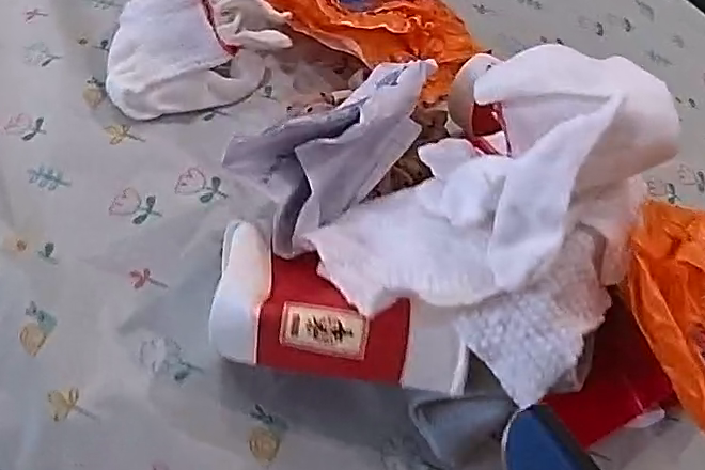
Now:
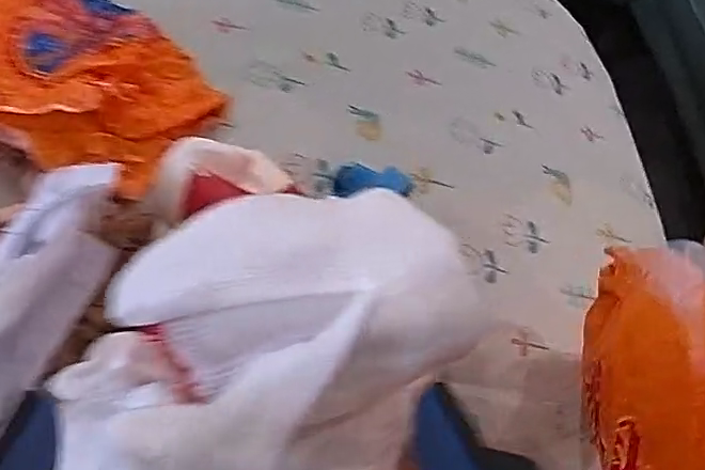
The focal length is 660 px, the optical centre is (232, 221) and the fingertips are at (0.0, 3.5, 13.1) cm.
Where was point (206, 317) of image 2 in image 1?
[525, 103]
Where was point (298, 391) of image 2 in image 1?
[584, 138]
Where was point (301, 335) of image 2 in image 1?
[583, 114]
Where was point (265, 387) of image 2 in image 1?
[565, 133]
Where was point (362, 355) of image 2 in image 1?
[617, 130]
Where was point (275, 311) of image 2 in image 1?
[566, 103]
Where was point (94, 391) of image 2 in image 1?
[446, 153]
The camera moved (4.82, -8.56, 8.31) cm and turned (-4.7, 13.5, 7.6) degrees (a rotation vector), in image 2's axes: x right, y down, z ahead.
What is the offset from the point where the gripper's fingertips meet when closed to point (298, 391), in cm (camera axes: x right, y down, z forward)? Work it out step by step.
In image 1: (584, 138)
Lens distortion: too large to triangulate
Estimated depth: about 11.8 cm
Right of the camera = (x - centre x) * depth / focal length = (298 - 232) * 11.8 / 660 = 1.2 cm
Down from the camera = (y - centre y) * depth / focal length = (391 - 221) * 11.8 / 660 = 3.0 cm
Offset = (right, down, depth) - fingertips = (1.2, 3.0, 11.8) - (0.0, 3.5, 13.1) = (1.2, -0.5, -1.3) cm
Between the fingers? yes
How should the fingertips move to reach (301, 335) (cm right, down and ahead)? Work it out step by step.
In image 1: (583, 114)
Lens distortion: too large to triangulate
Estimated depth: about 12.3 cm
Right of the camera = (x - centre x) * depth / focal length = (301 - 232) * 12.3 / 660 = 1.3 cm
Down from the camera = (y - centre y) * depth / focal length = (335 - 221) * 12.3 / 660 = 2.1 cm
Offset = (right, down, depth) - fingertips = (1.3, 2.1, 12.3) - (0.0, 3.5, 13.1) = (1.3, -1.4, -0.8) cm
Between the fingers? maybe
